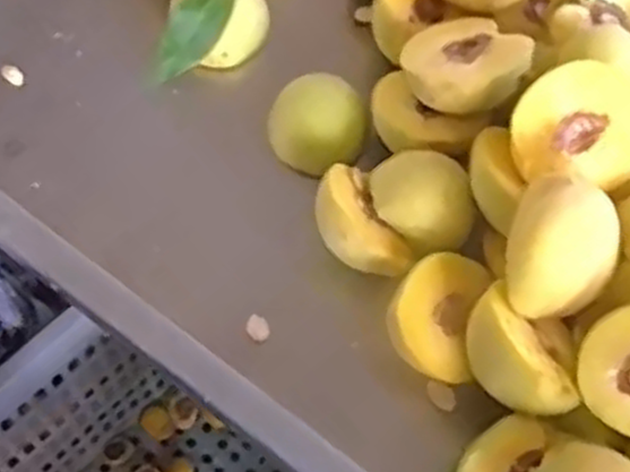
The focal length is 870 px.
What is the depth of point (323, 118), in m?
0.487
